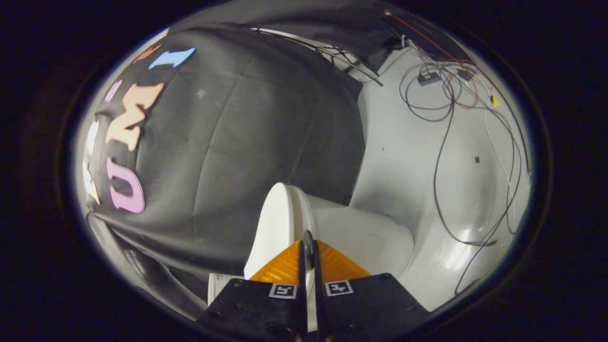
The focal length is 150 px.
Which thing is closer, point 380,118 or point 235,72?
point 235,72

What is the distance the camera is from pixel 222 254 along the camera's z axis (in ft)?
1.92

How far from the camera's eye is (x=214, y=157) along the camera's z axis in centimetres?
48.7

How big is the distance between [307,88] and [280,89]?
0.11 m

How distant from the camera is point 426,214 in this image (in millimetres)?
281

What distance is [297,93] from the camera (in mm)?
511

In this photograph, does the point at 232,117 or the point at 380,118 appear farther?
the point at 380,118

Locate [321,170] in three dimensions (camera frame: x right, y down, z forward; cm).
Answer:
(5.3, -1.9, 61.1)

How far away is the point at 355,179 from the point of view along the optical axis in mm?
659

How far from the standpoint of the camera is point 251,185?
0.55 metres

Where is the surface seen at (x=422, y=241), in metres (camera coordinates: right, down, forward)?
(0.276, 0.187, 0.256)

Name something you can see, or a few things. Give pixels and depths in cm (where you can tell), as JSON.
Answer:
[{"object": "white toilet lid", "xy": [275, 223]}, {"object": "white floor", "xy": [409, 156], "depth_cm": 39.3}, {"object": "small black box", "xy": [428, 77]}]

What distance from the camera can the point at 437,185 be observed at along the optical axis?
275 mm

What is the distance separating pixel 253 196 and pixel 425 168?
23.42 inches

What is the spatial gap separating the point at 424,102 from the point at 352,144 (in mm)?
371

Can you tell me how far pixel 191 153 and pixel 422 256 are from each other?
2.690ft

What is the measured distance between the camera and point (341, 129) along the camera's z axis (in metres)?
0.59

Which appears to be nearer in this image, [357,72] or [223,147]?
[223,147]
